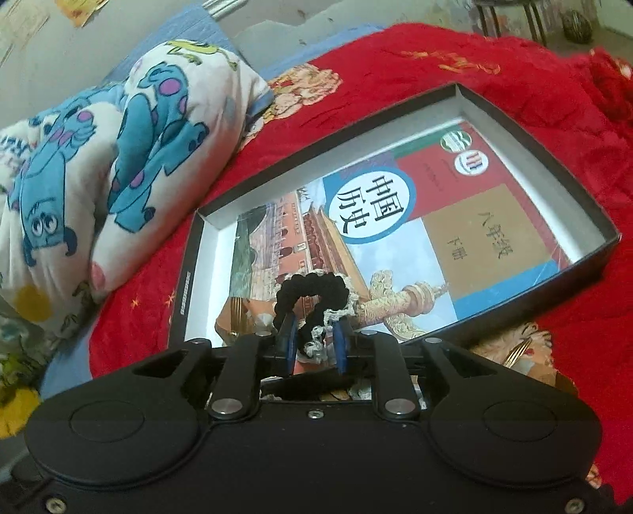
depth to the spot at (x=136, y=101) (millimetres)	348
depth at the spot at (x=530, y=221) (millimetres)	161
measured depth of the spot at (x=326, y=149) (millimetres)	286
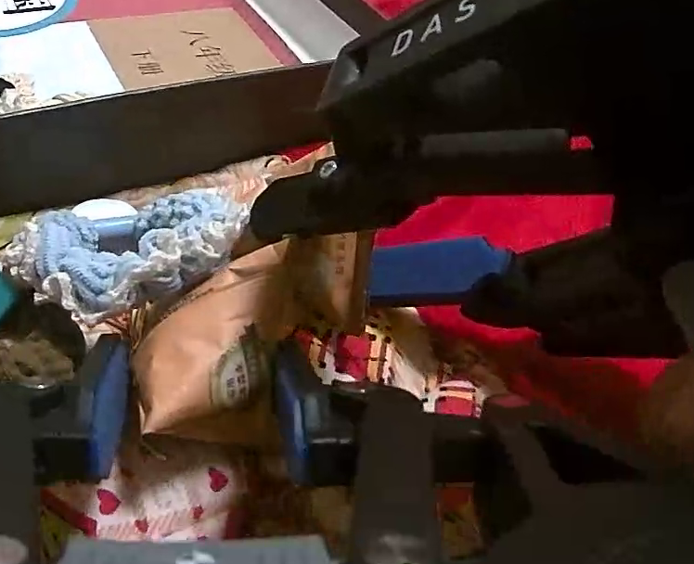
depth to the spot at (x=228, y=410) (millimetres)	137
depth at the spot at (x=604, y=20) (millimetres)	94
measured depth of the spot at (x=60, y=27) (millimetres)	264
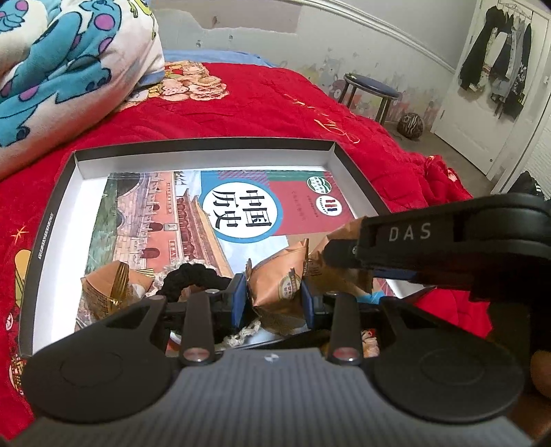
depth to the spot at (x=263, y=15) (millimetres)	930
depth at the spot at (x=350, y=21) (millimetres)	1118
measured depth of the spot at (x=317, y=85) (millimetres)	1360
